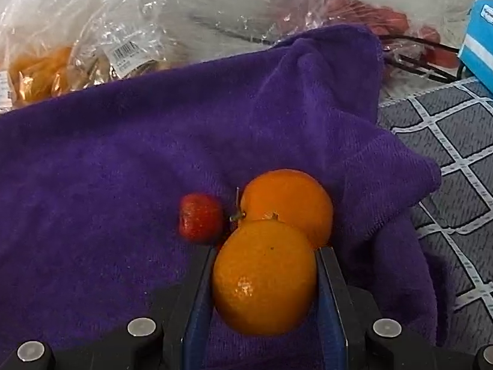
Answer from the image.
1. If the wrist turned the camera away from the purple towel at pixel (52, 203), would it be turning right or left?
right
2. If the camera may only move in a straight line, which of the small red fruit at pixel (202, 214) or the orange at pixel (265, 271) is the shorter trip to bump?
the orange
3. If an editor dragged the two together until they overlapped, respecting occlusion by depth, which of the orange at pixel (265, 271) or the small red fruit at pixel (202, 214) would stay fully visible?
the orange
